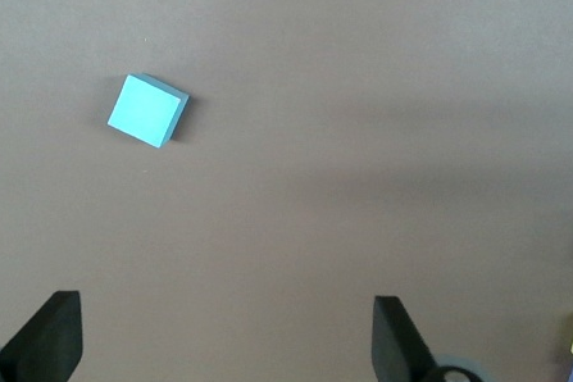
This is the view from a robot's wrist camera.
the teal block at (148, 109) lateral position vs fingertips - Left 10.9 cm.
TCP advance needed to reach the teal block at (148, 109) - 37.4 cm.
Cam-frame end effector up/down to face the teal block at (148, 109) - Up.
